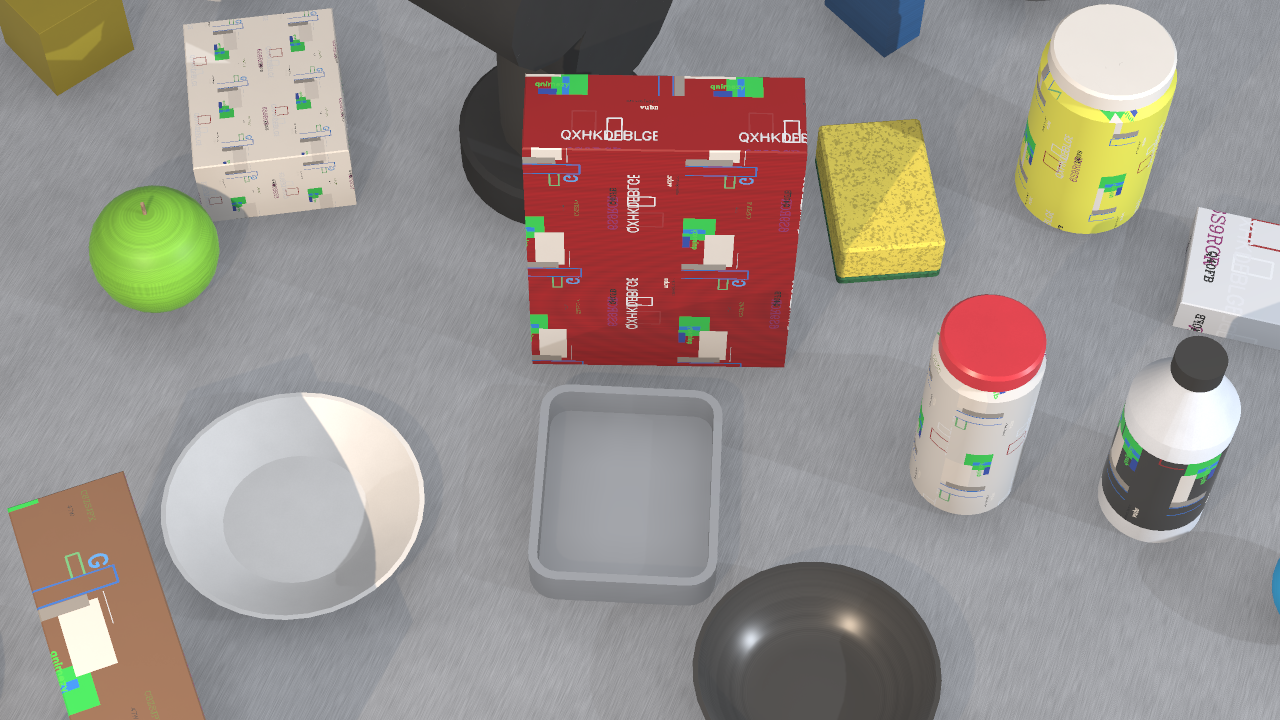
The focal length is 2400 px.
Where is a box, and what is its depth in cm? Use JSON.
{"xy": [662, 217], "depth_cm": 139.9}
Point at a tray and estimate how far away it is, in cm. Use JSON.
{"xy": [626, 495], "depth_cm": 147.4}
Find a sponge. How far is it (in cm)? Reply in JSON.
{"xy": [879, 201], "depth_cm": 155.9}
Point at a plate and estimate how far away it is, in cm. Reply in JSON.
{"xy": [292, 506], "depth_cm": 146.6}
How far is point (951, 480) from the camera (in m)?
1.436
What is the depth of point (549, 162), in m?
1.358
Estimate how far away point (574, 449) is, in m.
1.492
